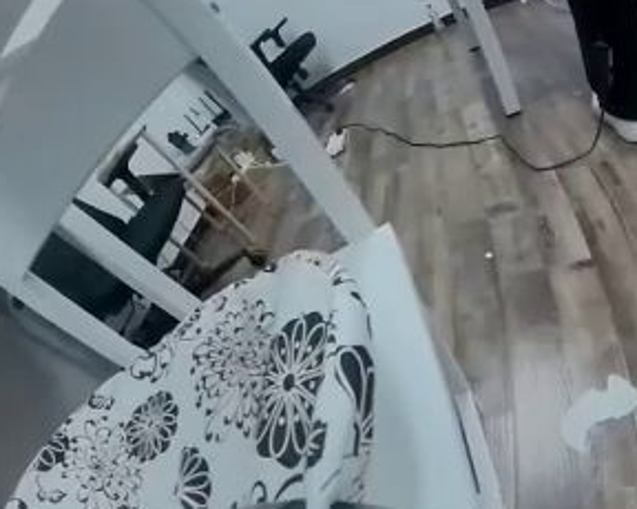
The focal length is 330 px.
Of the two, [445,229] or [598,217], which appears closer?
[598,217]

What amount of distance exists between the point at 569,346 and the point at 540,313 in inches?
3.49

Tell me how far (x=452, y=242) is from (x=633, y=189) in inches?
17.80

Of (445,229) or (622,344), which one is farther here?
(445,229)

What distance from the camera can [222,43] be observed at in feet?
0.680

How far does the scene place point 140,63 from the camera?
209 millimetres

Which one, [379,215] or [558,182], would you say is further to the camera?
[379,215]

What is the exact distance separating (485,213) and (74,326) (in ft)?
2.838

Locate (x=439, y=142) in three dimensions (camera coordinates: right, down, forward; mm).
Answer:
(411, -403, 1149)

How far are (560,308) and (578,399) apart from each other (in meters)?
0.182

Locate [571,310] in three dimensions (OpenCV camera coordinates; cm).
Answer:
(46.6, 8.1, 51.8)

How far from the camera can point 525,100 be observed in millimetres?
1048

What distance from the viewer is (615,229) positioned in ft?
1.866

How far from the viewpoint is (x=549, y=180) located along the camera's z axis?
75.9cm

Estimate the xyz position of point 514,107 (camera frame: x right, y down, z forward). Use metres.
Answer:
(0.626, -0.515, 1.013)

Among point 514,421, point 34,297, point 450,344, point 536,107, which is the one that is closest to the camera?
point 34,297

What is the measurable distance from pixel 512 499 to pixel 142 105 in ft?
2.109

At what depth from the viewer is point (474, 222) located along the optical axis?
31.84 inches

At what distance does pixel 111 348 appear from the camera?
370 mm

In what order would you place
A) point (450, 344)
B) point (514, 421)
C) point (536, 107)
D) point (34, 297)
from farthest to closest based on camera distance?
point (536, 107) → point (450, 344) → point (514, 421) → point (34, 297)

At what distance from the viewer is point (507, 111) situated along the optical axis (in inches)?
40.44

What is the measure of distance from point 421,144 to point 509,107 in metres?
0.327

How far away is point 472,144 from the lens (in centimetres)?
103.8
